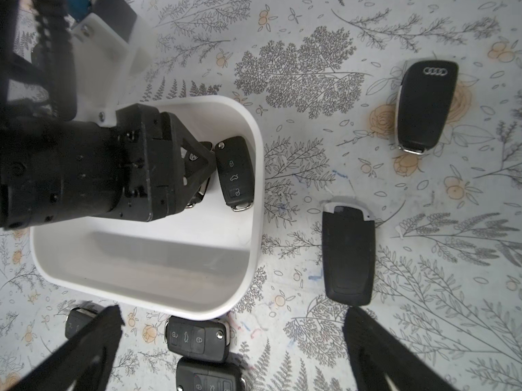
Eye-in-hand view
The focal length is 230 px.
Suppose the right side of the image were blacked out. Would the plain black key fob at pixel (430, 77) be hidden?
yes
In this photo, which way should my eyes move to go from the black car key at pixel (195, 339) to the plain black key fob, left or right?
right
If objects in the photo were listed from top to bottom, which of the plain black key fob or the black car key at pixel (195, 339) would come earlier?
the plain black key fob
